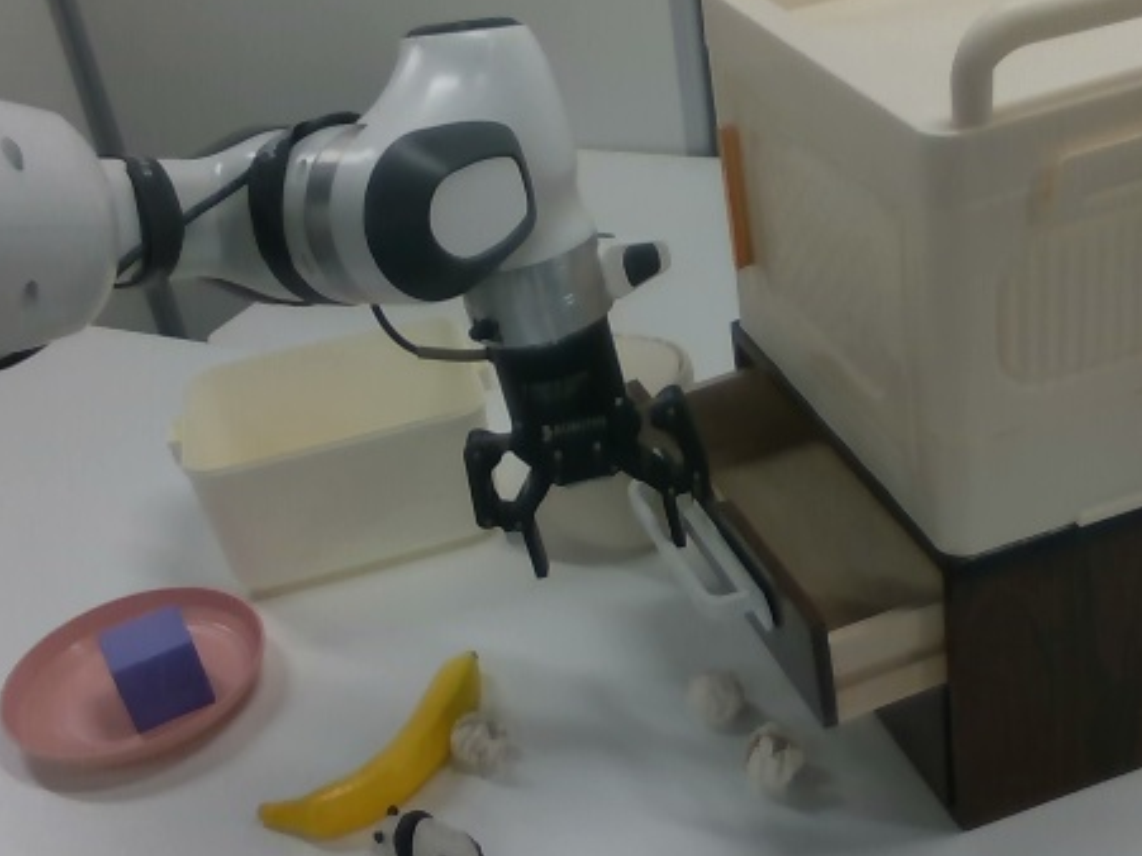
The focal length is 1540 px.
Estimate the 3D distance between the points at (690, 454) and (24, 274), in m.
0.45
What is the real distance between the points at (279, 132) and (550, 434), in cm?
23.9
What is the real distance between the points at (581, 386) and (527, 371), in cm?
3.3
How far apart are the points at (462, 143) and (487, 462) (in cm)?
22.9
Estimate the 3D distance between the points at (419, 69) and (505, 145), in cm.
6.0
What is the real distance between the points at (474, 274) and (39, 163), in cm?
25.6
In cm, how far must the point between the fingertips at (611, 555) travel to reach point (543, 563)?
4.5
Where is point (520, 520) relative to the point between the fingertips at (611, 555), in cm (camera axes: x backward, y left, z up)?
2.8, 5.7, 2.4
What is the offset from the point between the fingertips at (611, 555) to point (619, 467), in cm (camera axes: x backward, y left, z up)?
4.8, -0.7, 5.7
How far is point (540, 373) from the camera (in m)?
0.90
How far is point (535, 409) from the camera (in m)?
0.92
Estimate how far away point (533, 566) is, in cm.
99.7
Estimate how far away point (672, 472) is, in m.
0.98
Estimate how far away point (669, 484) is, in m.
0.97
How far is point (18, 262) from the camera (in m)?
0.60
